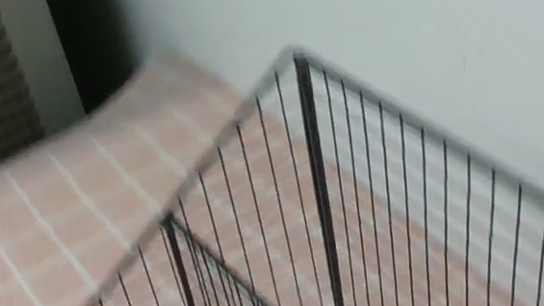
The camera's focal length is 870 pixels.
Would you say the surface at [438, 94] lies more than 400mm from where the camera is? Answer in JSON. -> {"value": true}
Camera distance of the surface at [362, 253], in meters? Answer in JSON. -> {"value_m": 0.668}
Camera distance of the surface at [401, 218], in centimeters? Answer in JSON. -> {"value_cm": 69.1}
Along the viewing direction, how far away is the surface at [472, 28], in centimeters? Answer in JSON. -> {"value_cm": 51.9}
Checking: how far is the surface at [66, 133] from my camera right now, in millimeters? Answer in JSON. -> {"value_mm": 880}
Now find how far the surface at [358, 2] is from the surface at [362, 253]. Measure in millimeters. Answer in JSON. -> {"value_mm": 192}
